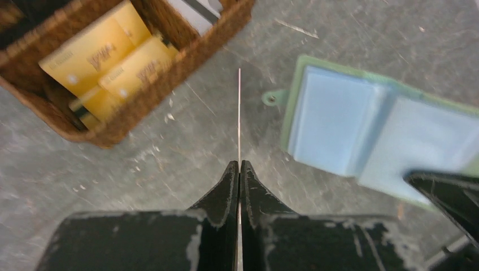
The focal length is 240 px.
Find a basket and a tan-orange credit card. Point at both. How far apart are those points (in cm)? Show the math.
Basket: at (25, 80), depth ≈ 22.8 cm
Tan-orange credit card: at (134, 73), depth ≈ 28.2 cm
Gap in the image plane ≈ 8.1 cm
Depth gap = 28.2 − 22.8 = 5.4 cm
Total distance = √(gap in the image plane² + depth gap²) = √(8.1² + 5.4²) = 9.7 cm
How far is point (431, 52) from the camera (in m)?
0.41
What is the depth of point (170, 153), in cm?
29.4
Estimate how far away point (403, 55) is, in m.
0.39
